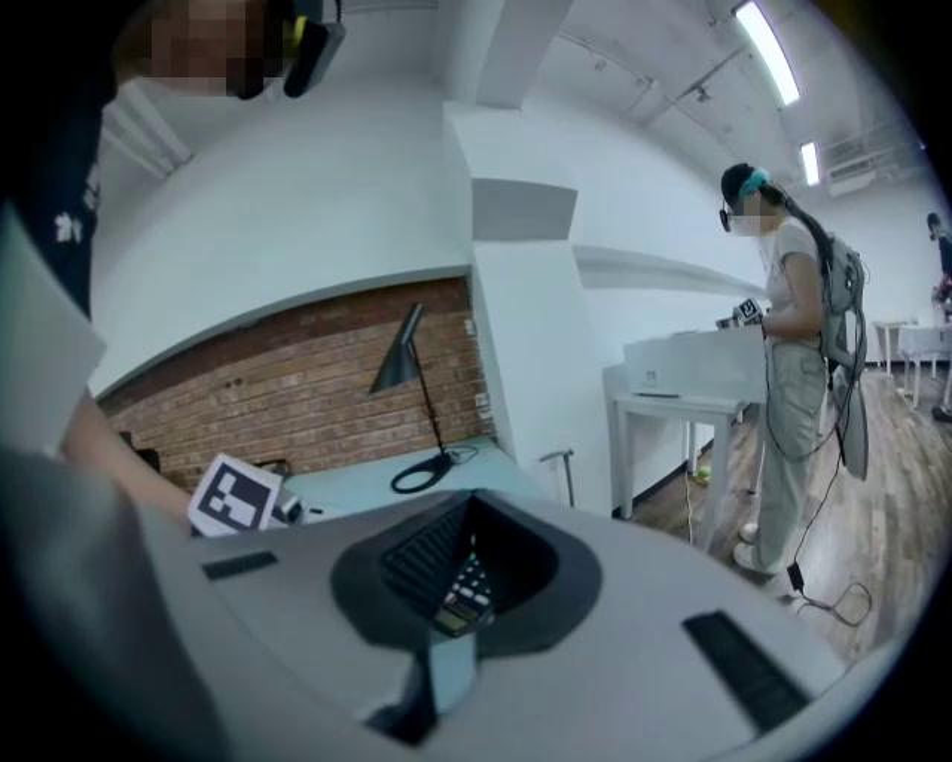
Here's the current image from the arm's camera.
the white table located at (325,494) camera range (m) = 0.56
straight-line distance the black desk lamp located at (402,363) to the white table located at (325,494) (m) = 0.47
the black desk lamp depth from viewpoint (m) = 0.56
